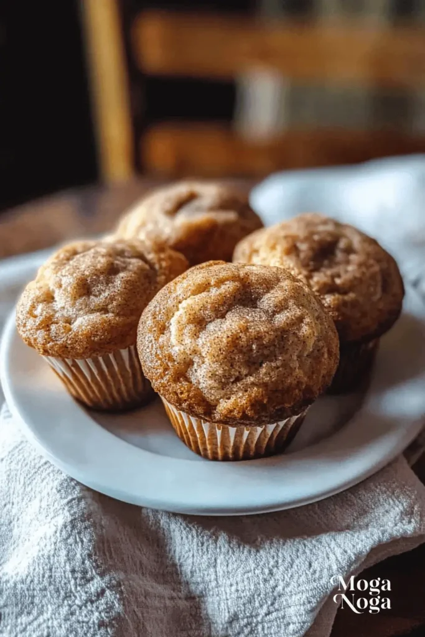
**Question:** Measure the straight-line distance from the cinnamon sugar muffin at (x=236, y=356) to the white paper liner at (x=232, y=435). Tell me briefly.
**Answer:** 3.4 centimeters or so.

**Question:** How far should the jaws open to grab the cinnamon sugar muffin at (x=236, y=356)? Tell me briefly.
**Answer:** 7.5 centimeters

